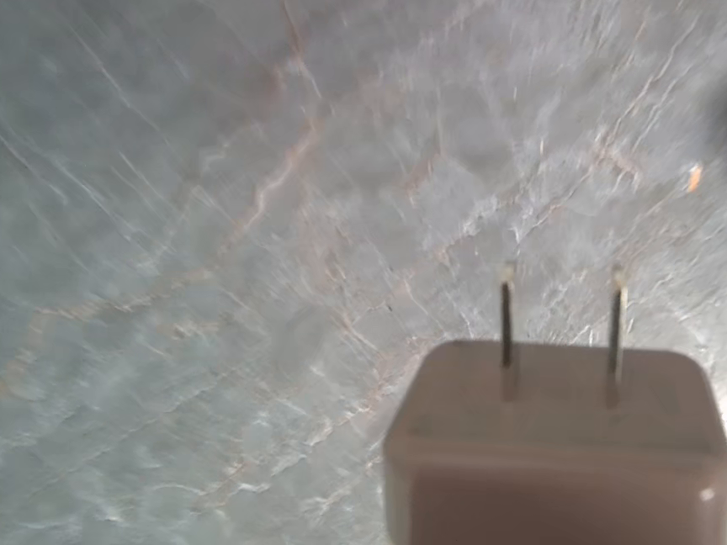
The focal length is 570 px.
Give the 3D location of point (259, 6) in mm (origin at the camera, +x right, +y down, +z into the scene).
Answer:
(-33, -88, 218)

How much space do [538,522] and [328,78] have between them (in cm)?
18.1

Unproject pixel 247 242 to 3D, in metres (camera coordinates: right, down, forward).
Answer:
(-0.039, -0.011, 0.238)

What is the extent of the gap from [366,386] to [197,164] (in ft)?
0.327

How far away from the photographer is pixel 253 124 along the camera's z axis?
0.228m

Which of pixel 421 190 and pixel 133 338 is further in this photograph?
pixel 133 338

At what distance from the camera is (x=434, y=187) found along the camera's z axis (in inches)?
8.32

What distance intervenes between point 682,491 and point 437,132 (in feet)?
0.549

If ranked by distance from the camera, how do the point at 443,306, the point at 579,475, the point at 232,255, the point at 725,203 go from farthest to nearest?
the point at 232,255 → the point at 443,306 → the point at 725,203 → the point at 579,475

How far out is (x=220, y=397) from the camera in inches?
10.08

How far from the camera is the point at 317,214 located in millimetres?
227

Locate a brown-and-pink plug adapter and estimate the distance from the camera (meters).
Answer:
[554, 466], 0.060 meters

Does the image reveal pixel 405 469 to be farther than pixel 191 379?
No

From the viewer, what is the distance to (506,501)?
63mm

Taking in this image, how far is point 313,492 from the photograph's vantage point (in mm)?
253

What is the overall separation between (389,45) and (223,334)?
0.123m

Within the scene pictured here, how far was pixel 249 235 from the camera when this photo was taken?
9.35 inches

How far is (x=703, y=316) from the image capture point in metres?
0.189
